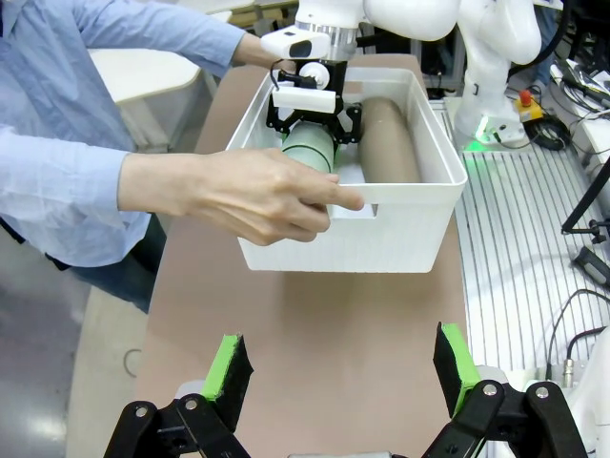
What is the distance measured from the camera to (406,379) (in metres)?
0.511

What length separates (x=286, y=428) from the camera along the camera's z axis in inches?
19.68

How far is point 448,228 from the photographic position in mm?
630

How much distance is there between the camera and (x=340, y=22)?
37.4 centimetres

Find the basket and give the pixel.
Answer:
(381,229)

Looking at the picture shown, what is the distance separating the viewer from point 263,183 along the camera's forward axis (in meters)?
0.271

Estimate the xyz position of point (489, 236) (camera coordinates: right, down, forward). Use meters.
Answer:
(0.442, 0.002, 0.754)

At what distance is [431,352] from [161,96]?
221.8cm

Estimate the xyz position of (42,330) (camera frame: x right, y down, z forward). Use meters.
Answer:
(-1.676, 0.605, 1.692)

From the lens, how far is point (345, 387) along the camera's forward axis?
0.521m

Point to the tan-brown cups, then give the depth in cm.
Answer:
[385, 138], 45.5 cm

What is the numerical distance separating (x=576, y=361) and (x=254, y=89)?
1.085 meters

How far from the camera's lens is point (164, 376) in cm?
57.1

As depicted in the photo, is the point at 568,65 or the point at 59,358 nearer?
the point at 568,65

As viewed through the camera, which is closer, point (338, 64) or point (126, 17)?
point (338, 64)

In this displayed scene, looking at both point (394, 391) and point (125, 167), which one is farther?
point (394, 391)

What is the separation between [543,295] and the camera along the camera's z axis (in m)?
0.654

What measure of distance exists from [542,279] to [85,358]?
2082 mm

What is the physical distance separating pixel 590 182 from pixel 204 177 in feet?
3.417
